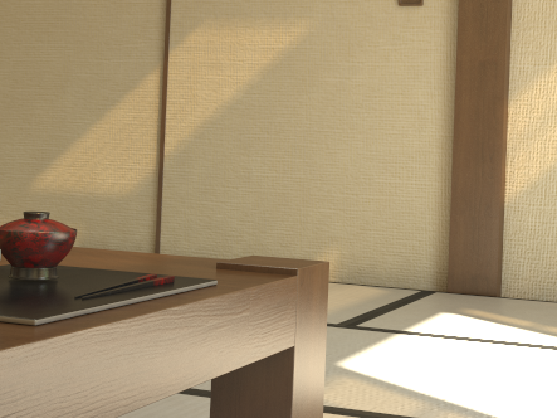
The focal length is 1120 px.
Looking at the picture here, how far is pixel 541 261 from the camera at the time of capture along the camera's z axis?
4.14 metres

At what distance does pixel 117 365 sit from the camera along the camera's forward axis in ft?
3.82

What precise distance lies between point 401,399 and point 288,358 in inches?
32.6

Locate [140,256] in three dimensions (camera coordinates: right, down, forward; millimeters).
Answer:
(-219, 74, 1791)

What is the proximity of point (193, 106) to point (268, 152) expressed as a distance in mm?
398

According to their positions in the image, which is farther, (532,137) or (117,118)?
(117,118)

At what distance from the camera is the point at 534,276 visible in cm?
415

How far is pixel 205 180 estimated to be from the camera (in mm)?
4680

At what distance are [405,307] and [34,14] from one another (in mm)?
2315

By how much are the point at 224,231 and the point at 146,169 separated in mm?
460

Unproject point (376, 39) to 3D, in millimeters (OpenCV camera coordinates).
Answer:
(388, -669, 4366)

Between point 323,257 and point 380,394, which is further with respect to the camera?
point 323,257

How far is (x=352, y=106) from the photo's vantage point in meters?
4.41

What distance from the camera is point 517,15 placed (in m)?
4.14

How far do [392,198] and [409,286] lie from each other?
0.35 m

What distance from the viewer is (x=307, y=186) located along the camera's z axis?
4.50 meters

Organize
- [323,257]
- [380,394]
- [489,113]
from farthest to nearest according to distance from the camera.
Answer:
[323,257] → [489,113] → [380,394]

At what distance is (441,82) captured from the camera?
168 inches

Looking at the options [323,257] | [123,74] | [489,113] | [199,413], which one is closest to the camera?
[199,413]

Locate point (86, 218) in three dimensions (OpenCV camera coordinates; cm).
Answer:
(-84, 4, 494)

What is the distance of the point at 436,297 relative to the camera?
404cm

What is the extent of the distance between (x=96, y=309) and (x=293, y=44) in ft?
11.1

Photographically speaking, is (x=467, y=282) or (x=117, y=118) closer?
(x=467, y=282)
